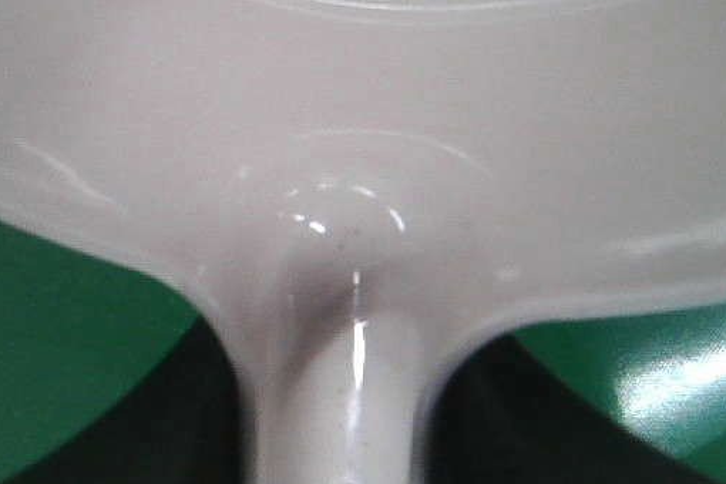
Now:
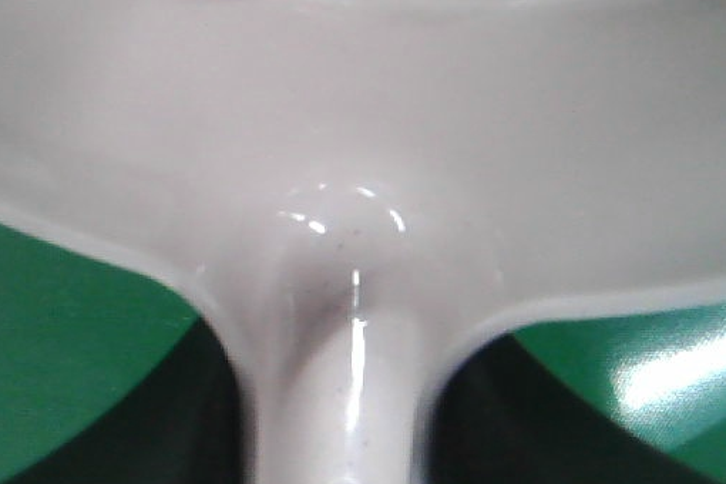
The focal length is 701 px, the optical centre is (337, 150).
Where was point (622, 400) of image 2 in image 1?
[627, 408]
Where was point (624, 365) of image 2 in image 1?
[628, 374]
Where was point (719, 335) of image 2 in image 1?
[725, 341]
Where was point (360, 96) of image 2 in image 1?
[363, 93]
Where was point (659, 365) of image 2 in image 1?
[665, 374]
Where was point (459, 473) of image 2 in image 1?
on the gripper
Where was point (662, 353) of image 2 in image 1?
[667, 363]
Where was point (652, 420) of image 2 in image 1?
[658, 428]
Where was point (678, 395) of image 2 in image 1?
[684, 402]
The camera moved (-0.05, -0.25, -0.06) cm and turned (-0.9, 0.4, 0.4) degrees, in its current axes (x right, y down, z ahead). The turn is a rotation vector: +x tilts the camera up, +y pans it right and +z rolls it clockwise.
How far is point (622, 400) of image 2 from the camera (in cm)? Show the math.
Same point in image 1: (627, 408)
Lens distortion: small
Without the rotation = (627, 408) rotated by (0.9, -0.4, -0.4) degrees = (621, 393)
Parallax in y = 393 - 400 = -7 px, too small to triangulate
Estimated depth ~ 21.6 cm
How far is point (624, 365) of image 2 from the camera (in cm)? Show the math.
Same point in image 1: (628, 374)
Lens distortion: small
Without the rotation = (628, 374) rotated by (0.9, -0.4, -0.4) degrees = (622, 359)
Parallax in y = 359 - 365 = -6 px, too small to triangulate
Estimated depth ~ 20.6 cm
